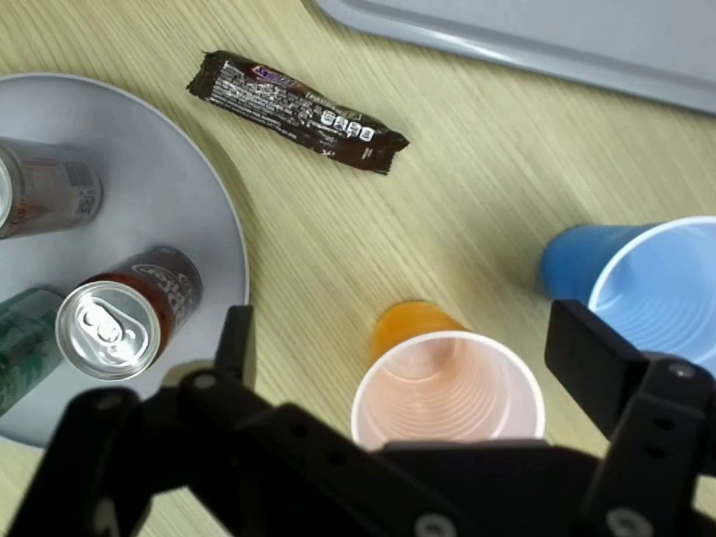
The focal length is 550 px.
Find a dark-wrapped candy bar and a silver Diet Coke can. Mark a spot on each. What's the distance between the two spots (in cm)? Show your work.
Dark-wrapped candy bar: at (298, 112), depth ≈ 32.8 cm
Silver Diet Coke can: at (52, 187), depth ≈ 30.5 cm
Difference in the image plane ≈ 14.5 cm
Depth difference = 32.8 - 30.5 = 2.3 cm
Distance = √(difference in the image plane² + depth difference²) = √(14.5² + 2.3²) = 14.7 cm
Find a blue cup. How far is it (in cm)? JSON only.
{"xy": [585, 254], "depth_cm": 29.4}
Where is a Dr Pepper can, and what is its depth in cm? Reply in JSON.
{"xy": [171, 279], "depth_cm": 32.1}
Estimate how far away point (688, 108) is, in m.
0.34
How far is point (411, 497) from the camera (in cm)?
7.6
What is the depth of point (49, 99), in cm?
35.9
